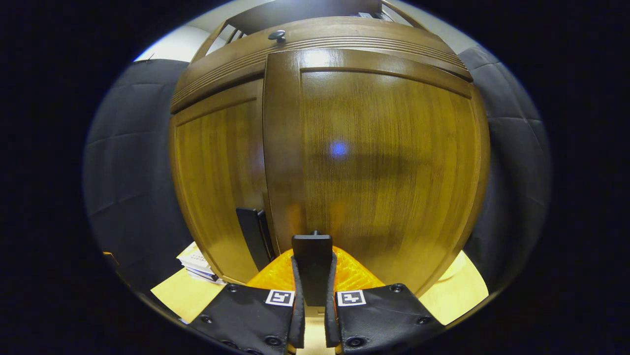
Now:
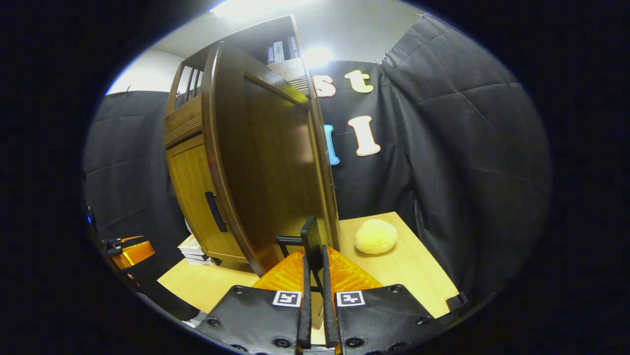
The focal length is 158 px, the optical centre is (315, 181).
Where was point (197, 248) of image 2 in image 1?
[203, 264]
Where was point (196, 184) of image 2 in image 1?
[215, 183]
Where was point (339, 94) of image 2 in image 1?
hidden
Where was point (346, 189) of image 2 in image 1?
hidden
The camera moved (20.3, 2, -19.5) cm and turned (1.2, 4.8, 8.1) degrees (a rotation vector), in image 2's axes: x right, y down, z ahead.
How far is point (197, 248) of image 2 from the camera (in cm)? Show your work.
Same point in image 1: (203, 264)
Lens distortion: too large to triangulate
Depth ~ 50.5 cm
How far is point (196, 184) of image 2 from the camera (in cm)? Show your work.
Same point in image 1: (215, 183)
Lens distortion: too large to triangulate
Depth ~ 39.2 cm
